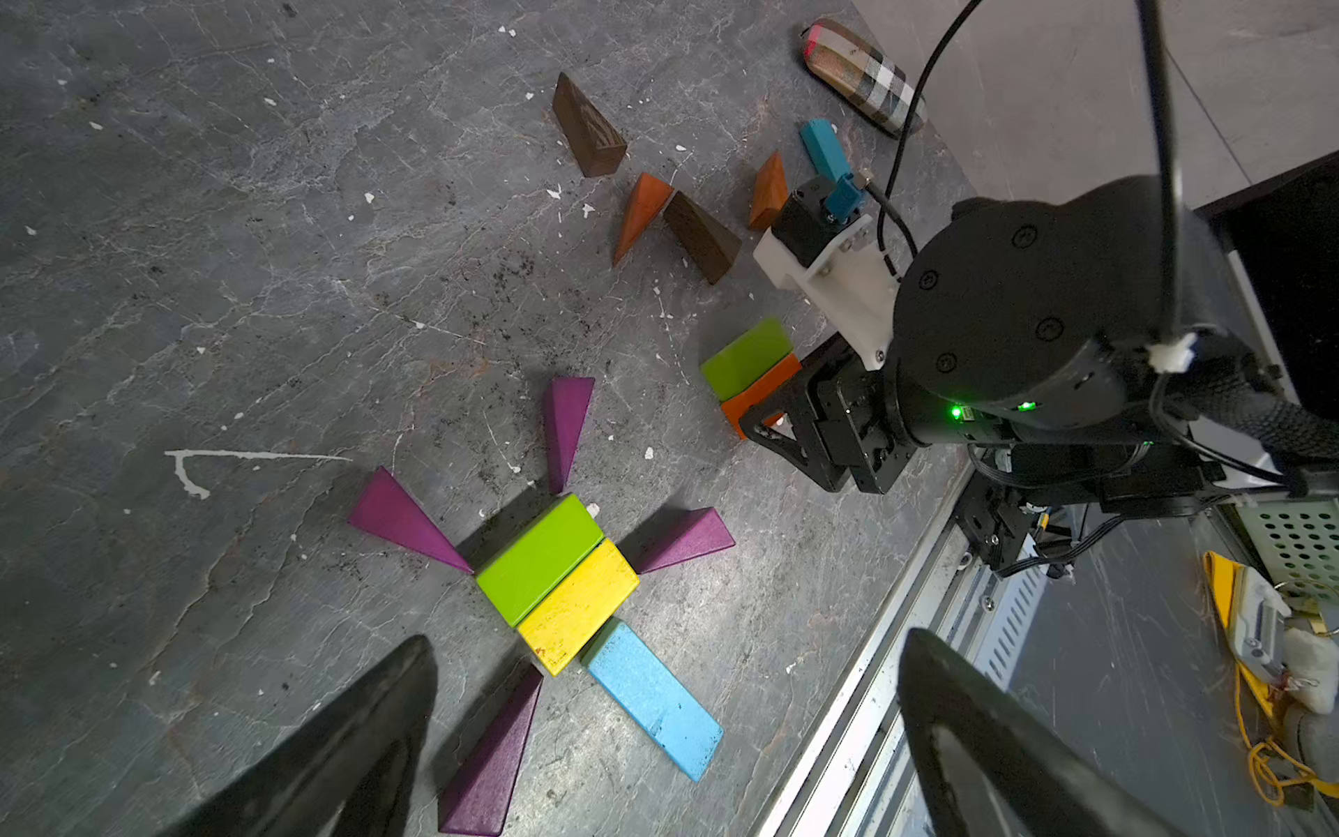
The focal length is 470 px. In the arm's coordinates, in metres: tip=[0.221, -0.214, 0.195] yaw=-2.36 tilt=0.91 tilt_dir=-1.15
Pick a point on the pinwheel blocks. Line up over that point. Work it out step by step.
Pinwheel blocks: at (558, 579)
Where the gripper would land: (540, 620)
Offset right in the image ≈ 0.008 m
Offset up in the image ≈ 0.018 m
Image right, in the arm's axes = (cos(yaw), sin(yaw)) = (cos(-2.36), sin(-2.36)) = (-0.710, -0.704)
Image up, in the arm's axes = (-sin(yaw), cos(yaw)) = (0.704, -0.710)
Move = offset right × image right + offset up × image up = 0.008 × (-0.710, -0.704) + 0.018 × (0.704, -0.710) = (0.007, -0.018) m
New position = tip + move = (0.221, -0.214) + (0.007, -0.018) = (0.228, -0.232) m
Length of the move = √(0.007² + (-0.018)²) = 0.019 m
Already lined up (within 0.02 m)? 0.019 < 0.02, so yes
